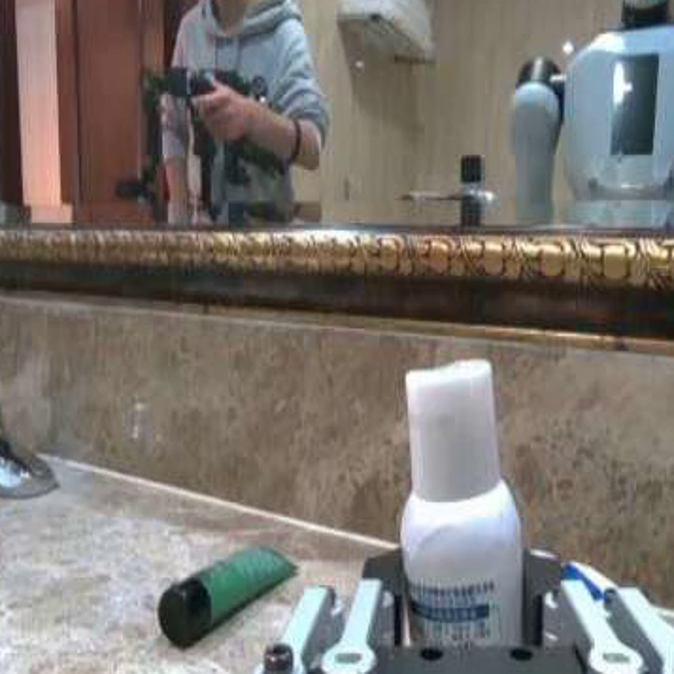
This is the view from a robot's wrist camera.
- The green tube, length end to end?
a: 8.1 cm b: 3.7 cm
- a
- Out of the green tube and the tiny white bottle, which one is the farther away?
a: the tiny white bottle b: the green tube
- b
